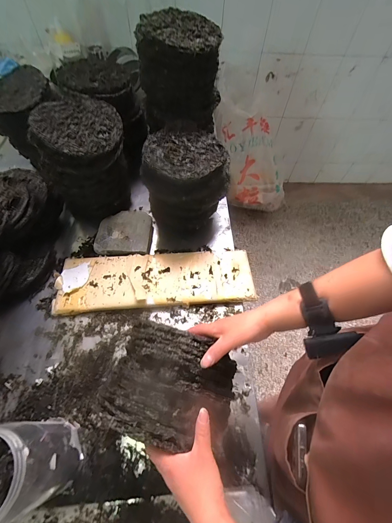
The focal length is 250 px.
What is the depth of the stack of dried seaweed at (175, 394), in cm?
37.7
